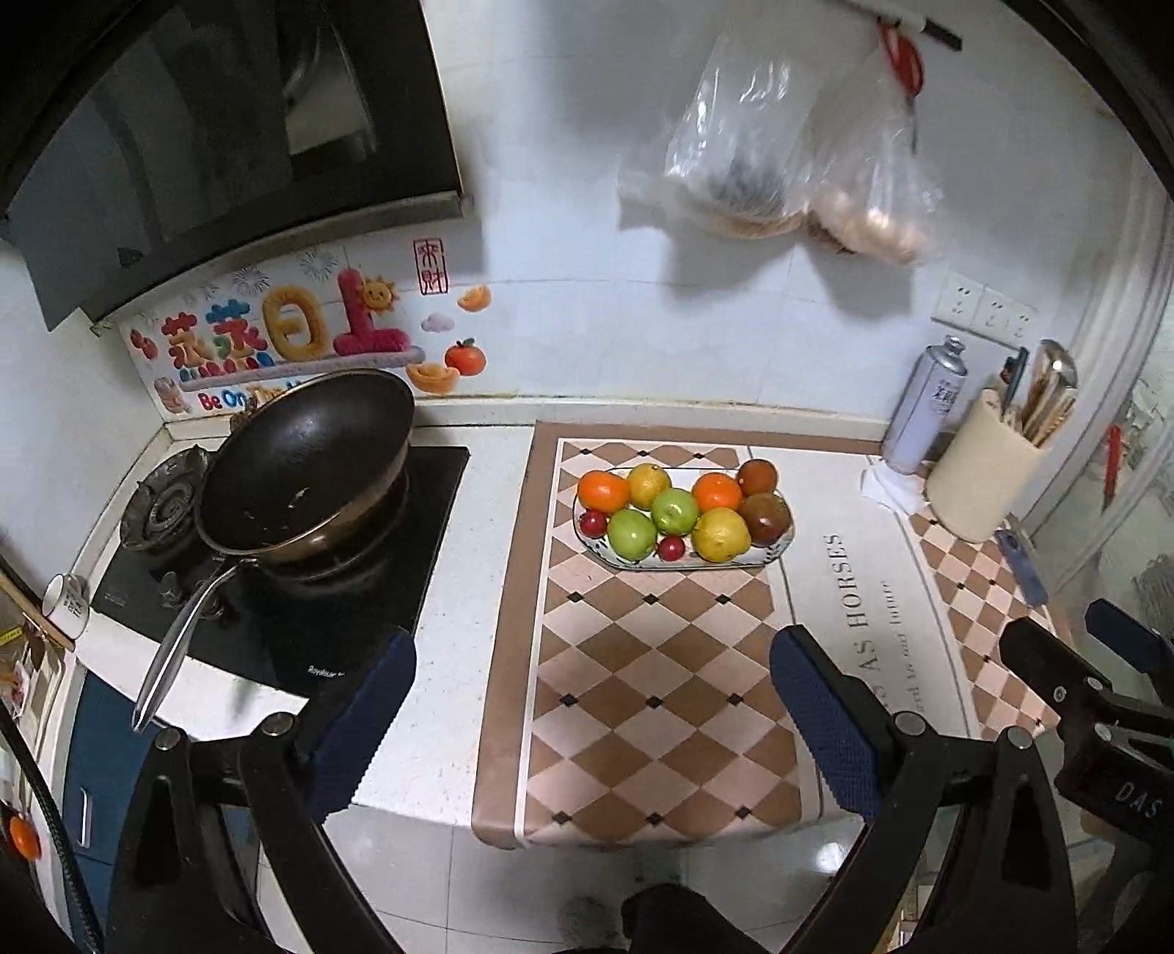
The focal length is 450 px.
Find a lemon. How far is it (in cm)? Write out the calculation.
Pixel: (719, 538)
Edge pixels: (694, 548), (744, 522)
Span in pixels = √((744 − 694)² + (548 − 522)²) = 56 px
Real span ≈ 6.4 cm
Distance from the camera = focal length × real span ÷ span in pixels = 450 × 6.4 ÷ 56 = 51.4 cm
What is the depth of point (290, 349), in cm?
59.7
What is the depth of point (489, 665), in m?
0.437
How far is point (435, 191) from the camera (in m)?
0.371
